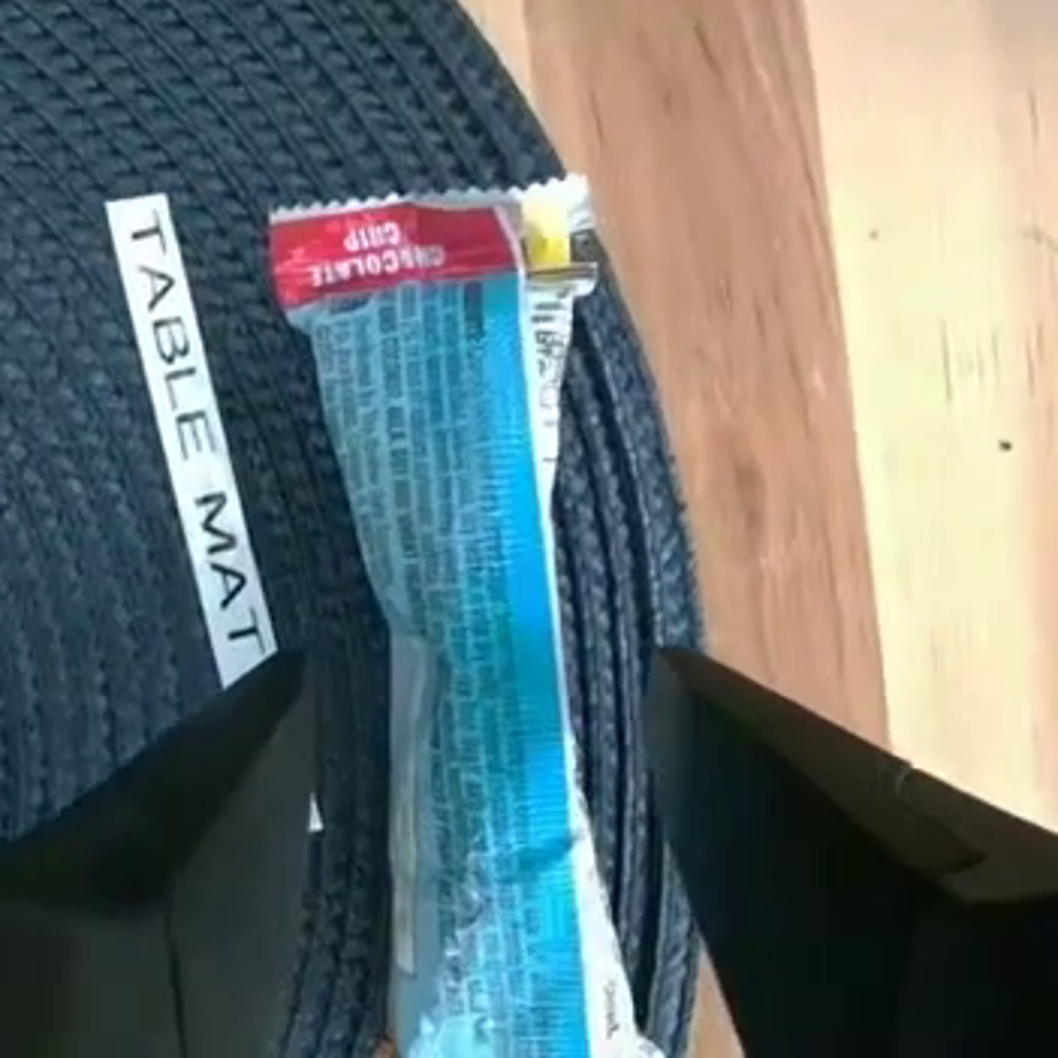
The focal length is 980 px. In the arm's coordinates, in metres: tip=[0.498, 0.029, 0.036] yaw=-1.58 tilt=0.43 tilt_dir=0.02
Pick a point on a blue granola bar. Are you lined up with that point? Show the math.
Blue granola bar: at (459, 577)
Spot straight below the gripper: (478, 678)
Error right in the image ≈ -0.002 m
Error up in the image ≈ 0.013 m
Image right, in the arm's axes = (cos(yaw), sin(yaw)) = (cos(-1.58), sin(-1.58)) = (-0.009, -1.000)
Image up, in the arm's axes = (-sin(yaw), cos(yaw)) = (1.000, -0.009)
Move = error right · image right + error up · image up = -0.002 · (-0.009, -1.000) + 0.013 · (1.000, -0.009) = (0.013, 0.002) m
Target = tip + move = (0.498, 0.029) + (0.013, 0.002) = (0.511, 0.031) m
Distance to move = √(0.013² + 0.002²) = 0.013 m
Lined up (within 0.02 m)? 0.013 < 0.02, so yes
